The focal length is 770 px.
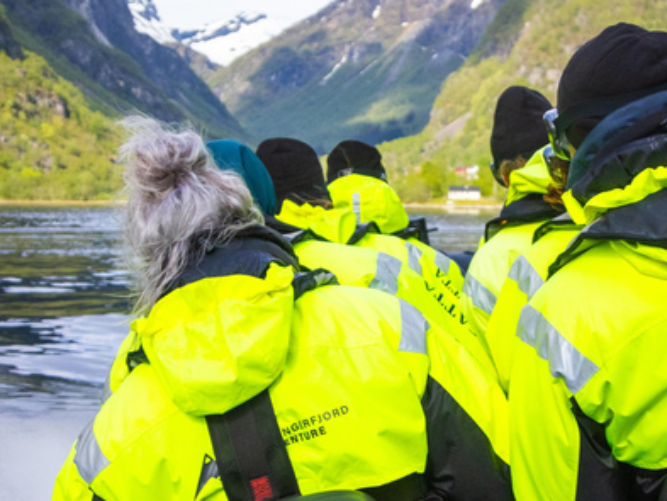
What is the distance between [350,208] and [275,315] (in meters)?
2.74

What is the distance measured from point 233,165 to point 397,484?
968mm

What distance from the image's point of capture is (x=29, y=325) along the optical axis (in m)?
6.78

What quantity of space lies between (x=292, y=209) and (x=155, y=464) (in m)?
2.27

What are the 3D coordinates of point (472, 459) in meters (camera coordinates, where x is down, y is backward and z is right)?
(0.47, -1.67, 0.31)

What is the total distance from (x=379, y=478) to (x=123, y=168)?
966 millimetres

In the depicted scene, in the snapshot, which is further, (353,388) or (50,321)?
(50,321)

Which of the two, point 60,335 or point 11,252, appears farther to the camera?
point 11,252

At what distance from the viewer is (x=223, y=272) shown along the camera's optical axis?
158cm

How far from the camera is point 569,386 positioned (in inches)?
55.2

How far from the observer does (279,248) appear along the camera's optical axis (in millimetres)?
1738

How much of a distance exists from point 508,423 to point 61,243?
53.5 ft

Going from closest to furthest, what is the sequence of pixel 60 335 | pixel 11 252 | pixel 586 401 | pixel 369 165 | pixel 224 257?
pixel 586 401
pixel 224 257
pixel 369 165
pixel 60 335
pixel 11 252

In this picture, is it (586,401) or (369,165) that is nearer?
(586,401)

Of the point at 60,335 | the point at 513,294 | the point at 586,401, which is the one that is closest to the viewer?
the point at 586,401

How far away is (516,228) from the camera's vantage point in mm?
3193

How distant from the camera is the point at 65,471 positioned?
5.29 ft

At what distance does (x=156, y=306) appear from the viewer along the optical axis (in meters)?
1.51

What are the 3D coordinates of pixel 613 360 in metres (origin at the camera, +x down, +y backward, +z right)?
(0.20, -1.36, 0.51)

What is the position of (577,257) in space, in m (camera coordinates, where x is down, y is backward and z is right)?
(0.01, -1.51, 0.49)

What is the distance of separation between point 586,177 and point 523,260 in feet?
2.88

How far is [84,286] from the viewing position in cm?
974

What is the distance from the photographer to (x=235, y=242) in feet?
5.63
